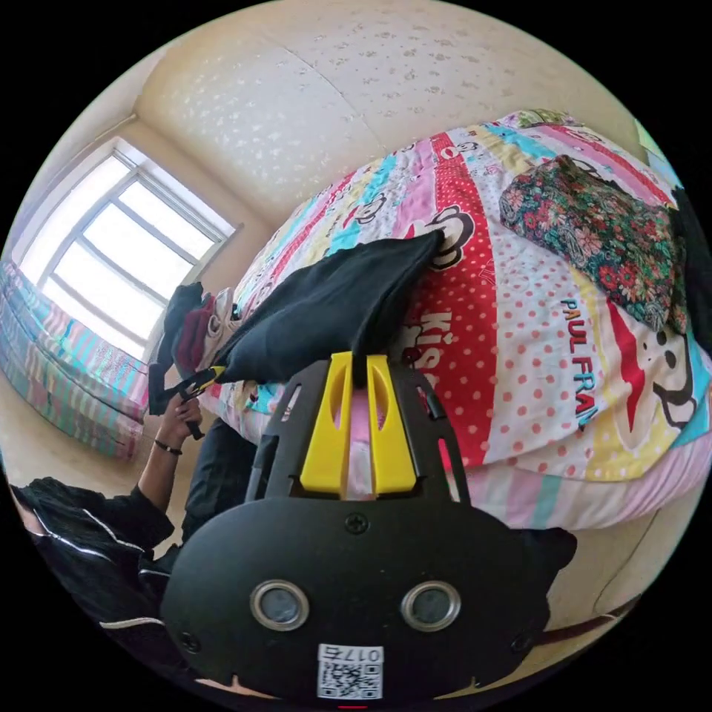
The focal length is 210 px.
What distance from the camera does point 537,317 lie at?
0.172 m

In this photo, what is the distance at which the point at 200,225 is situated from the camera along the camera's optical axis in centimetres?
139.9

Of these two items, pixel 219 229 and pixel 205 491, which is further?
pixel 219 229

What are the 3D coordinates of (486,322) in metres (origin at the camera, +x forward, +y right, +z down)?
(0.206, 0.147, -0.047)

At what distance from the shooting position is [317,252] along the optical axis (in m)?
0.635

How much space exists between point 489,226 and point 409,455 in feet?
1.324

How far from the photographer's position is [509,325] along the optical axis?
0.614 ft

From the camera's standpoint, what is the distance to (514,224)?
0.235 m

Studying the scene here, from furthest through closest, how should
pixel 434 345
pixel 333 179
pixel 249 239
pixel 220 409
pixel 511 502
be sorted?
1. pixel 249 239
2. pixel 333 179
3. pixel 220 409
4. pixel 434 345
5. pixel 511 502

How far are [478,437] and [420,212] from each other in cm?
51.5

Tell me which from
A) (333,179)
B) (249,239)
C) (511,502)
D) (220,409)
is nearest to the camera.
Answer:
(511,502)

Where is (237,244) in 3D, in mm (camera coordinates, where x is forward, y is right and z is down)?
(1583, -1132, -1126)

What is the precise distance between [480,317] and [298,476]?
0.240 metres

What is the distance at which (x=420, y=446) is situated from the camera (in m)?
0.069

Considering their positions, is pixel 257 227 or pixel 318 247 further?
pixel 257 227

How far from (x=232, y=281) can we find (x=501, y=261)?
200.7cm

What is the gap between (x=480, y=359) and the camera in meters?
0.191

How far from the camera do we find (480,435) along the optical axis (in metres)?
0.160

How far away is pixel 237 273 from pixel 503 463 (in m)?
2.136

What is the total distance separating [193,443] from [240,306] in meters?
1.304

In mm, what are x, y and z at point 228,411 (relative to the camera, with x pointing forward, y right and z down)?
(498, -356, 132)

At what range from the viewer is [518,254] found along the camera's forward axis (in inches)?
8.75

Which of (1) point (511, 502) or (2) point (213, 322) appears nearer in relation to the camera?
(1) point (511, 502)
